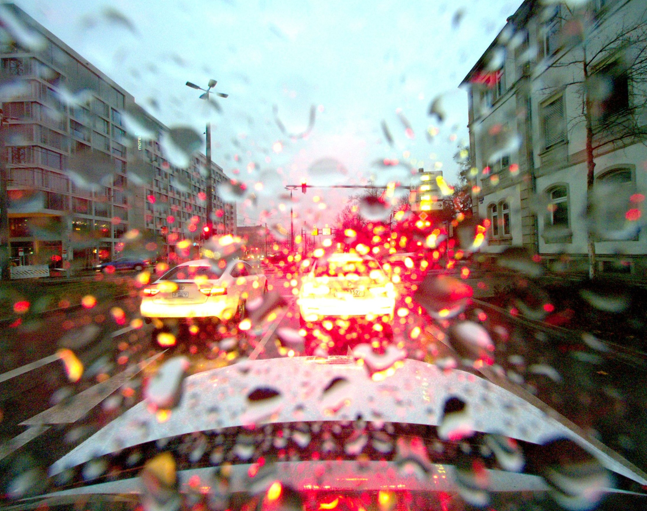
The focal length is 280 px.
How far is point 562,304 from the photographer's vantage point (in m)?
5.78

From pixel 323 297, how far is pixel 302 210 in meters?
64.9

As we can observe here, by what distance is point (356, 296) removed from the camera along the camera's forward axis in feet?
16.3

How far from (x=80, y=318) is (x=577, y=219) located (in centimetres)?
1640

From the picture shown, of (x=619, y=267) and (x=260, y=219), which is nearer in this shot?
(x=619, y=267)

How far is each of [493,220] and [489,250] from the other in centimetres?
174

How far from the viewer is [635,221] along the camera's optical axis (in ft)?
29.0

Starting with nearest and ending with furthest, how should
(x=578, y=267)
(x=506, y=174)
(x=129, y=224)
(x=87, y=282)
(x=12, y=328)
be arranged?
(x=12, y=328), (x=578, y=267), (x=506, y=174), (x=87, y=282), (x=129, y=224)

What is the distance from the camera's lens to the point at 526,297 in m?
6.58

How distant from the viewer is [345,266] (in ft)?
16.5

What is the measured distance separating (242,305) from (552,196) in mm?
13789

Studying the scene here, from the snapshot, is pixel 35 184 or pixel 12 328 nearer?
pixel 12 328

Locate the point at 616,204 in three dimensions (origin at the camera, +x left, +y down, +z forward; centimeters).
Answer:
(-1008, -175, 970)

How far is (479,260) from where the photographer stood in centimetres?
1789

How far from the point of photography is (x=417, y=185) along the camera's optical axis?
53.0 ft

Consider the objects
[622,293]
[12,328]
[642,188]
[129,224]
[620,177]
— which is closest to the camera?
[622,293]

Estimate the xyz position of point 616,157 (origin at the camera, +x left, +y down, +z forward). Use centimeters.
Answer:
(-970, -321, 929)

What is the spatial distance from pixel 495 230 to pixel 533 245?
11.9 feet

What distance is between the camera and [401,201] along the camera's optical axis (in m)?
16.4

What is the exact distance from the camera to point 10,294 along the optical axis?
497 inches

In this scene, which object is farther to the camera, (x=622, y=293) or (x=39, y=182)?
(x=39, y=182)

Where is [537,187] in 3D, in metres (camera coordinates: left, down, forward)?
(-9.80, -3.07, 12.94)

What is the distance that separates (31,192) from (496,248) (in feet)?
186
